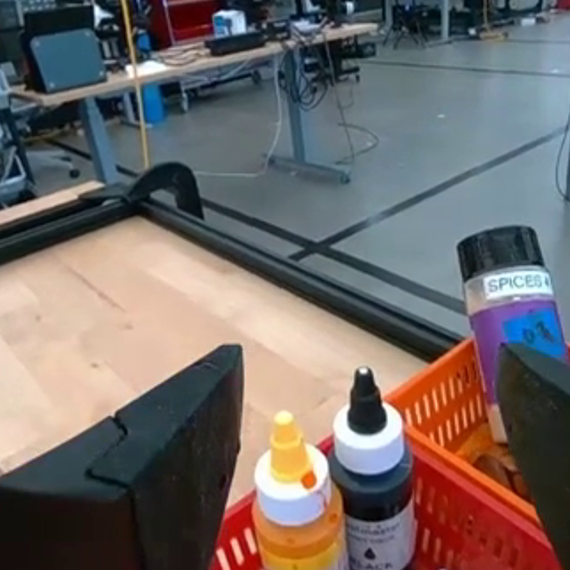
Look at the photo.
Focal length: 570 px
Q: Tell me how much farther the gripper must advance to line up with the black-capped bottle at pixel [367, 461]. (in m) Roughly is fine. Just the number.
A: 0.08
